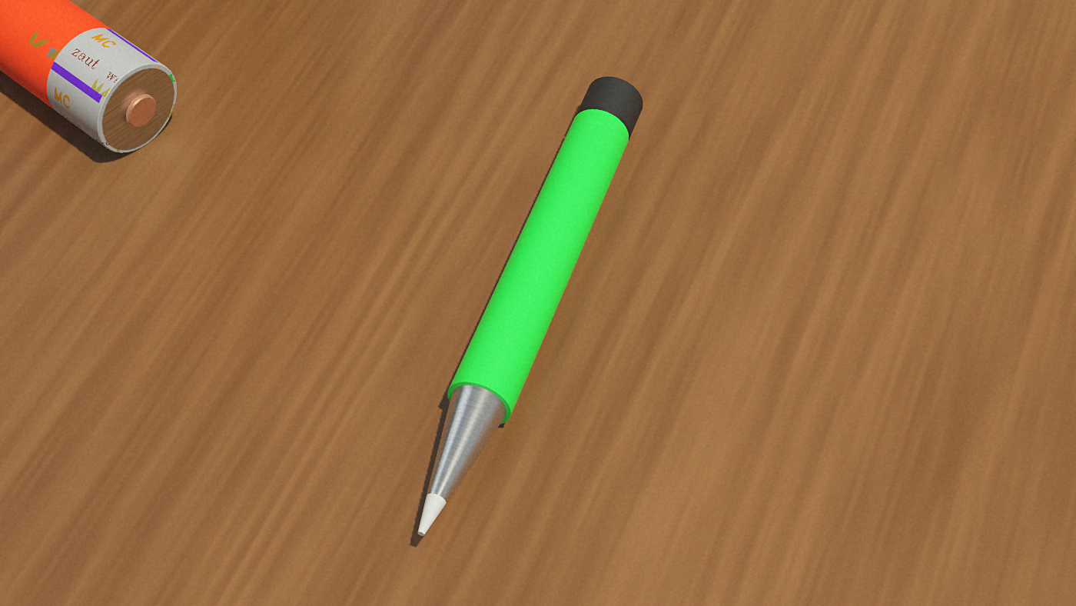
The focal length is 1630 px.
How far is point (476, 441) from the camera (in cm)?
29.0
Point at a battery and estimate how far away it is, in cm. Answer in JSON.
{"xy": [86, 71], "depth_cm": 33.3}
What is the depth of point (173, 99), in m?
0.346
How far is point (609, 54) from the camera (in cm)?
36.6
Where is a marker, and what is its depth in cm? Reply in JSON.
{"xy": [532, 284], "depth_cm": 30.9}
